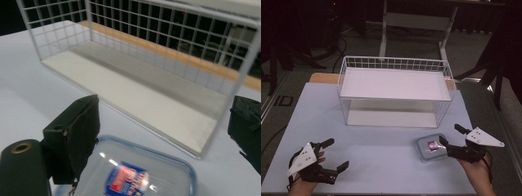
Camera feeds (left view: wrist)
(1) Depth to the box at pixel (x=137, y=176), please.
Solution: 6.9 inches
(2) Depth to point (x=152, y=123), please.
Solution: 11.0 inches
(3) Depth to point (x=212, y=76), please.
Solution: 15.9 inches
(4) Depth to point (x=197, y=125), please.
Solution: 10.8 inches
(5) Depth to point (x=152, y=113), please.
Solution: 11.7 inches
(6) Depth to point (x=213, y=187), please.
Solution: 8.5 inches
